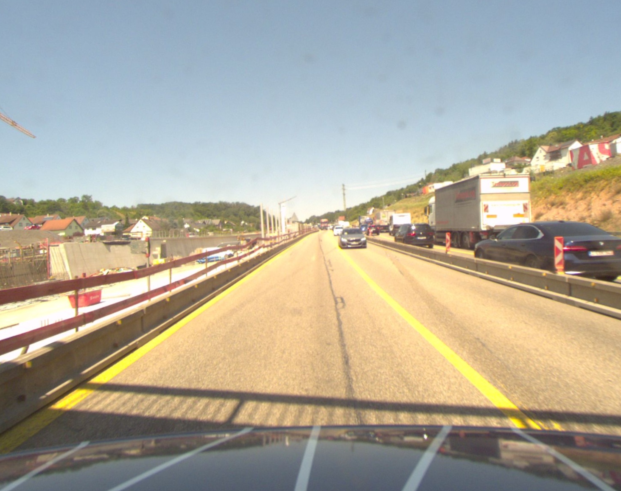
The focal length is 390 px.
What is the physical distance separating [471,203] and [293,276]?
11939 mm

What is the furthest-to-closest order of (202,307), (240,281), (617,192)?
(617,192), (240,281), (202,307)

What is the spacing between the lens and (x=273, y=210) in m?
53.8

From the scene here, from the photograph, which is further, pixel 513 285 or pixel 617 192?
pixel 617 192

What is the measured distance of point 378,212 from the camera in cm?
7051

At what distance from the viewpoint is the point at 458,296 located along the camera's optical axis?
8691 millimetres

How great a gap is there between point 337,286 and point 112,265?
4757 cm

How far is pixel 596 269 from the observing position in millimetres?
7516

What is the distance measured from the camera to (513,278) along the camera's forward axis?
28.6 ft

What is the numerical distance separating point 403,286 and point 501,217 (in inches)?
431

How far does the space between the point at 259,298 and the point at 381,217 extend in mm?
54925

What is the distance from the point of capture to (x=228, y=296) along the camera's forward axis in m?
10.2

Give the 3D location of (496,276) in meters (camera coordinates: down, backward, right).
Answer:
(0.78, -9.64, 4.68)

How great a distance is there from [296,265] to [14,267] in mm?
36582

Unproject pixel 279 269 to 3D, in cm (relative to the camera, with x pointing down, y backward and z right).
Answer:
(97, -1611, -124)

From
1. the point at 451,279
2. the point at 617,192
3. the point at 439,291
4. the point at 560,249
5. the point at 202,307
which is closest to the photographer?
the point at 560,249

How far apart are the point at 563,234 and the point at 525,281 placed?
147 centimetres

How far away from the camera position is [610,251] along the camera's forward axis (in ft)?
24.6

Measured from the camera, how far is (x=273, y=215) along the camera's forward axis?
53807mm

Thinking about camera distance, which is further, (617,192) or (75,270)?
(75,270)

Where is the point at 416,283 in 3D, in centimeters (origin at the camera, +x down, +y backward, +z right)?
(106, -1086, 301)

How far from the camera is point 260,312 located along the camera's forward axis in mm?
7989

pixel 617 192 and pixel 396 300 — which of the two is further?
pixel 617 192
